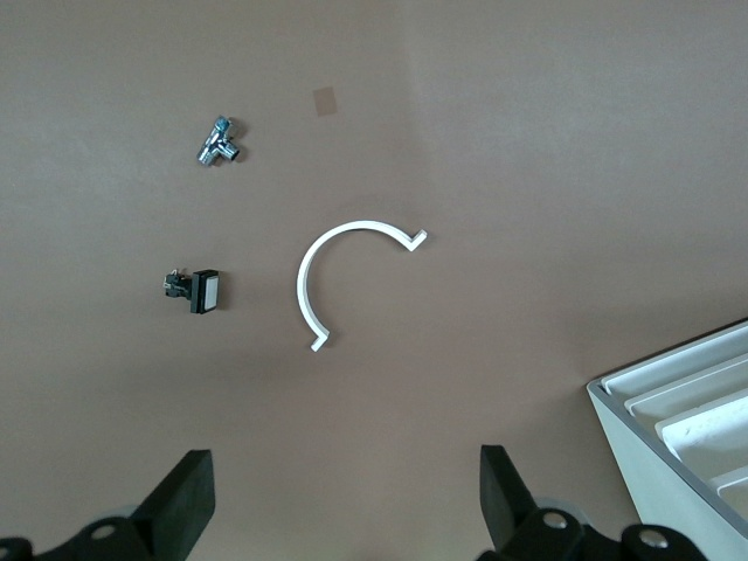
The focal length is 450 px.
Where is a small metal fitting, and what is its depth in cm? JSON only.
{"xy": [216, 145], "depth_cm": 51.9}
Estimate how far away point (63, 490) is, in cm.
62.6
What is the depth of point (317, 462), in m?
0.61
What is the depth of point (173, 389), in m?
0.59
